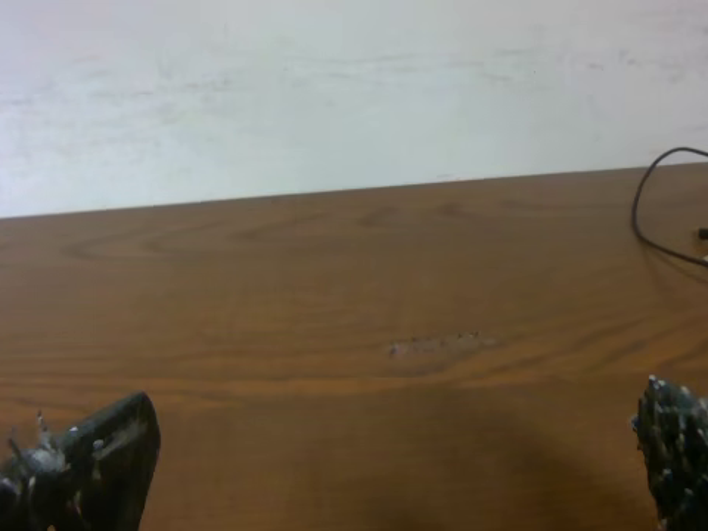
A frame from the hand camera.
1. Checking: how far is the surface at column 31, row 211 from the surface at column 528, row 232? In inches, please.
24.5
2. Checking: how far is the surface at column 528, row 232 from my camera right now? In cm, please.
48.5
